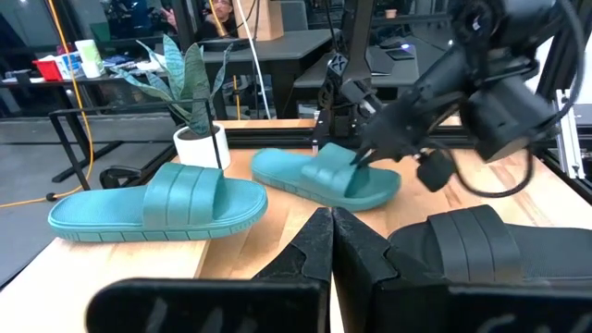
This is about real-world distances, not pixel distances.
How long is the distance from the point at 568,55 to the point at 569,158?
0.168 metres

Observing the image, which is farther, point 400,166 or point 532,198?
point 400,166

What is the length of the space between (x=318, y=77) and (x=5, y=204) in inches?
107.51

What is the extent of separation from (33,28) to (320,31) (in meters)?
3.626

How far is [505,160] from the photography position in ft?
1.798

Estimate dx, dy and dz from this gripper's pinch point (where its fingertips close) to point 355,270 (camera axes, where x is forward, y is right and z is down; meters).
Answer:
(-0.042, 0.003, 0.004)

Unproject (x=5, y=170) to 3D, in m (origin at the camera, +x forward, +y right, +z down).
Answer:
(2.806, -2.775, 0.005)

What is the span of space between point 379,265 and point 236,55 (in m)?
0.962

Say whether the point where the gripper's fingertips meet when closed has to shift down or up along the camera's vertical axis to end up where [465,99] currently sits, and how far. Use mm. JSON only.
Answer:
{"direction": "up", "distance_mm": 98}

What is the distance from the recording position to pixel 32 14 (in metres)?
3.148

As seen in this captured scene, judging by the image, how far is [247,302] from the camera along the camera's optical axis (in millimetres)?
34

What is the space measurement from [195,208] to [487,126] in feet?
1.052

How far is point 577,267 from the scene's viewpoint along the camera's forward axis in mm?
297

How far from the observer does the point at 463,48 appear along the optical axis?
0.307 m

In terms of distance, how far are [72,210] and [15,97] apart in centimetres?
470.4

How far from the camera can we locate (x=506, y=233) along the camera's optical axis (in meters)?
0.294

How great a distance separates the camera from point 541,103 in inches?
11.31

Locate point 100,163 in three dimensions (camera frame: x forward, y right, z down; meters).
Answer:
(2.711, -1.810, -0.062)

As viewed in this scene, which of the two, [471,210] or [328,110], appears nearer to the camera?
[471,210]

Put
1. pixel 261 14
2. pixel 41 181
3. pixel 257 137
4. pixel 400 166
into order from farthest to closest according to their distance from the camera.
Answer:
pixel 41 181 → pixel 261 14 → pixel 257 137 → pixel 400 166

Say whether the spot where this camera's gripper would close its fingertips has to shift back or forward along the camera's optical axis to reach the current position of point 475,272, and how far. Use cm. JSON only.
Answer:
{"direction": "forward", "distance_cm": 17.8}

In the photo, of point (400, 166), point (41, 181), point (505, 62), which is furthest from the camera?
point (41, 181)

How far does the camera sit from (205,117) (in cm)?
55.6

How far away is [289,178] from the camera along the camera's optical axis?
0.495 meters

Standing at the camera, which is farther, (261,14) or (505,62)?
(261,14)

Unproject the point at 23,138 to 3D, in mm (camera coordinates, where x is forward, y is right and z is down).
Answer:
(3457, -3208, -371)

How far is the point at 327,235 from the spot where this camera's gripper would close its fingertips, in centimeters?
3.0
